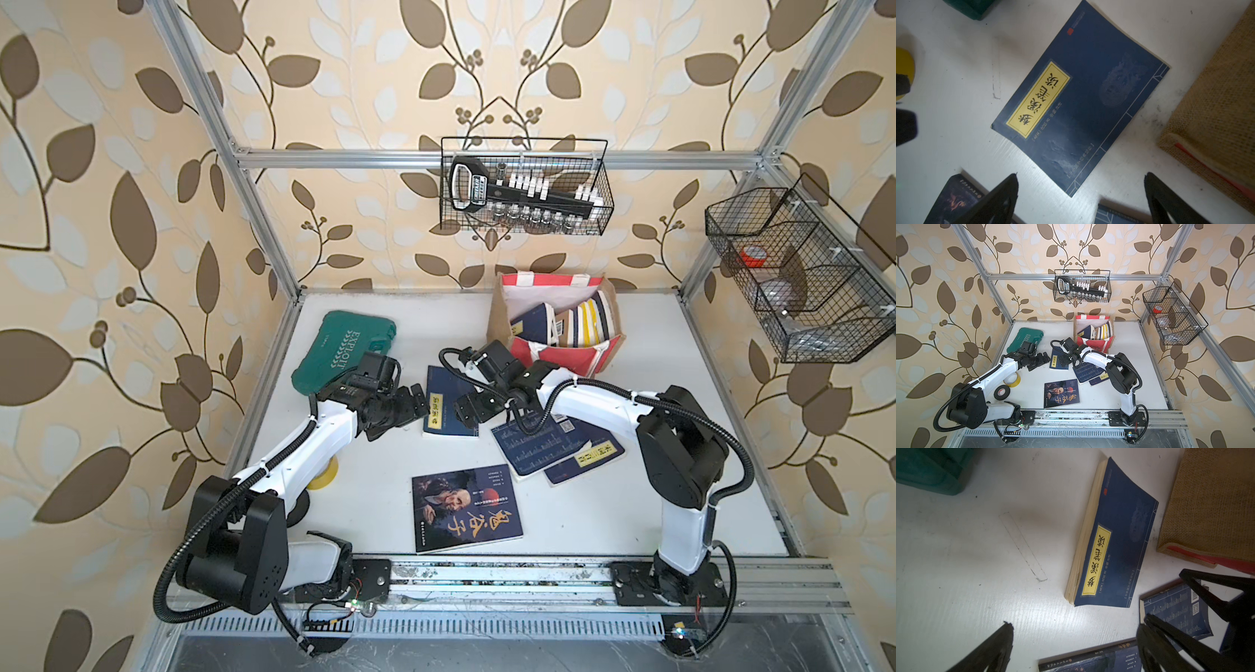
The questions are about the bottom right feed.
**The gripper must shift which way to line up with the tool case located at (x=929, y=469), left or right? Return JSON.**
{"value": "left"}

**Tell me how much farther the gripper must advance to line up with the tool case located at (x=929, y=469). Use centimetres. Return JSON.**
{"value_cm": 3.6}

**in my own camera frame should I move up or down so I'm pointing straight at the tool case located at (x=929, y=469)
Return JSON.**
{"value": "up"}

